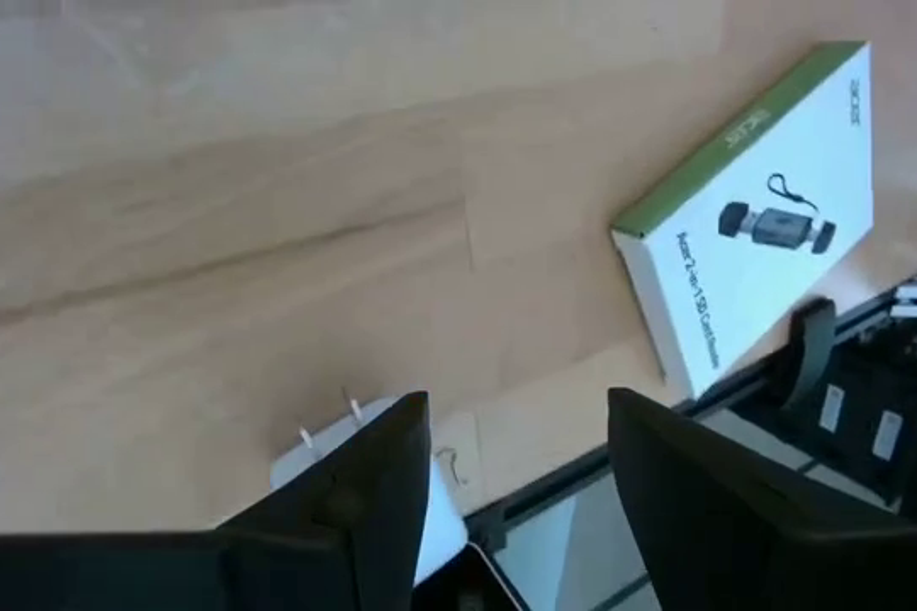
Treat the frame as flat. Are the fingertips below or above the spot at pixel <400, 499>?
Above
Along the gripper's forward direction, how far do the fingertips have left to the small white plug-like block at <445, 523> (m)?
0.028 m
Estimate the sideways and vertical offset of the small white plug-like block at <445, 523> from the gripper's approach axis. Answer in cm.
Left: 1.6 cm and down: 5.3 cm
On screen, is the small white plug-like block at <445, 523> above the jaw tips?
No
